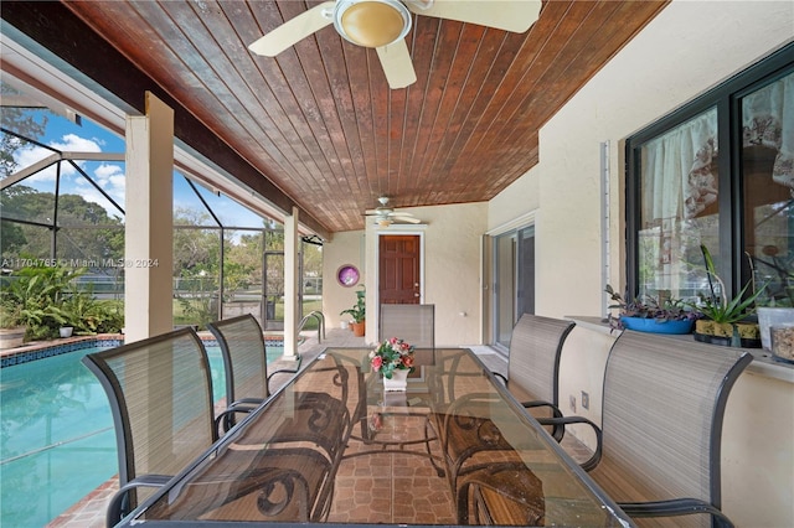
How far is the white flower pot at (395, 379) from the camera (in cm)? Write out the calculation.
Opposite edges: (382, 380), (407, 380)
Physical span ≈ 12.7 cm
Apparent span = 407 − 382 = 25 px
Focal length ≈ 360 px
Depth = focal length × physical span / apparent span = 360 × 12.7 / 25 = 182.9 cm
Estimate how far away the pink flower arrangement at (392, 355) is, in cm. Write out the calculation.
Opposite edges: (369, 358), (414, 358)
Physical span ≈ 22.6 cm
Apparent span = 414 − 369 = 45 px
Depth = focal length × physical span / apparent span = 360 × 22.6 / 45 = 180.8 cm
